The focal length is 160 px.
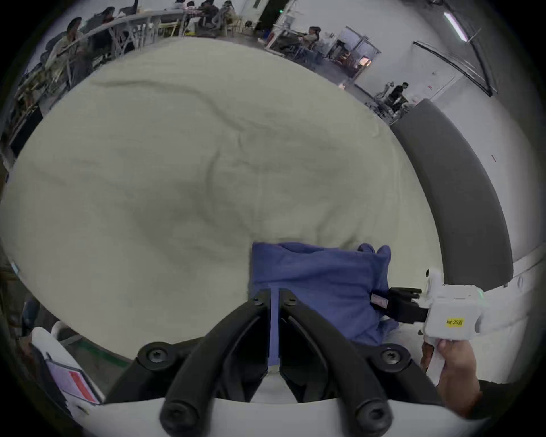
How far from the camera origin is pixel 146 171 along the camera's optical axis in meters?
0.188

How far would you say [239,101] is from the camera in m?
0.327

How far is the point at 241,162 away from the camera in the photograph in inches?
10.24

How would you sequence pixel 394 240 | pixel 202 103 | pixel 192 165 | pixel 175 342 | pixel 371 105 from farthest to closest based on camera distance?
pixel 371 105 → pixel 394 240 → pixel 202 103 → pixel 192 165 → pixel 175 342

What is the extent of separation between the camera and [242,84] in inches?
14.64

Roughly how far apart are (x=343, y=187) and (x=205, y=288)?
335 mm

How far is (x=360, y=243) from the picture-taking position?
0.995ft

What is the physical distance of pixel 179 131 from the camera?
0.235 m

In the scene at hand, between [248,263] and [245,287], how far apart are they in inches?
1.28

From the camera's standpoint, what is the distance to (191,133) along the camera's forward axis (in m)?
0.242

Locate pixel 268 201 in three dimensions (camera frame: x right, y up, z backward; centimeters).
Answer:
(-0.8, 2.8, -25.3)

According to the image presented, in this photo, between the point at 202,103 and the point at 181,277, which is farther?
the point at 202,103

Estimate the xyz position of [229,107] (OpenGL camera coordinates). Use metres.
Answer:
(-0.099, 0.256, -0.306)

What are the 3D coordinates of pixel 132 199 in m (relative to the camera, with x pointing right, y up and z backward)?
(-0.194, 0.028, -0.168)

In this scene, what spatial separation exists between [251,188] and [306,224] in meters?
0.108

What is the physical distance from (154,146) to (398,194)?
2.411ft

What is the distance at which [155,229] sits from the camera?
0.171 metres

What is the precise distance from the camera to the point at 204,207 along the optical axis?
8.21 inches

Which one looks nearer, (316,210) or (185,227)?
(185,227)

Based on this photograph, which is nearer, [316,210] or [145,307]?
[145,307]

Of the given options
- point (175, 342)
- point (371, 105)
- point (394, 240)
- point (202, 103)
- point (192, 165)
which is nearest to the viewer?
point (175, 342)

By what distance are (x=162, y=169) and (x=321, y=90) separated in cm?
82.1

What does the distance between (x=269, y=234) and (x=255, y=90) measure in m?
0.430
